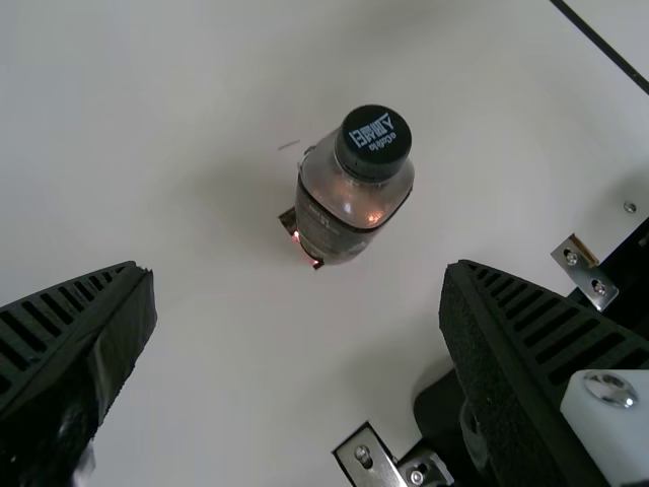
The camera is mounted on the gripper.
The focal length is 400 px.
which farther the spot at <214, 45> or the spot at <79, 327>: the spot at <214, 45>
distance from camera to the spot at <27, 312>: 0.086 m
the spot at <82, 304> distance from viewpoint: 0.092 m
